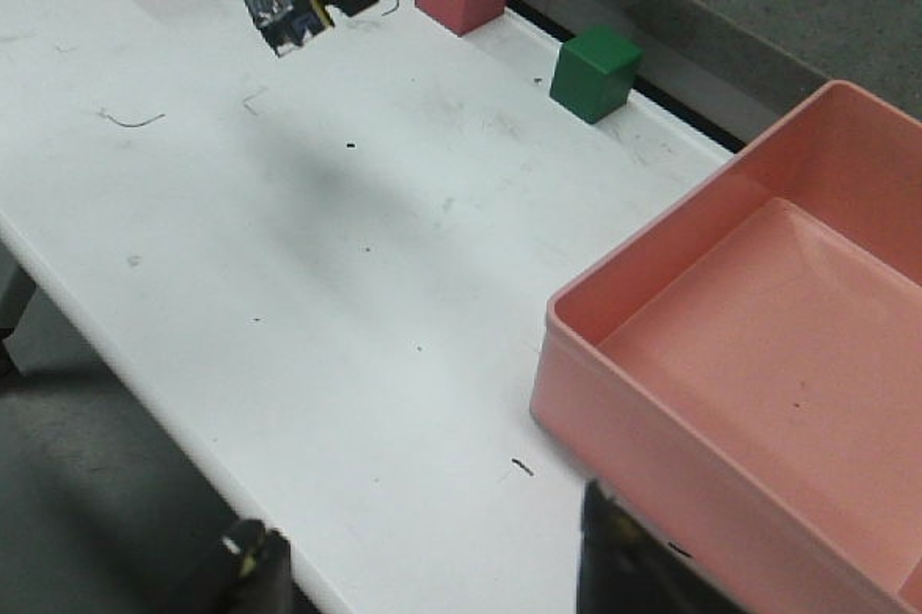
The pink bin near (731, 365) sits 44.0 cm from the gripper's fingertips.
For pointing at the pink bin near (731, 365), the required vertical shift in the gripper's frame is down.
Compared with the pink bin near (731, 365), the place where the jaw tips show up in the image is lower.
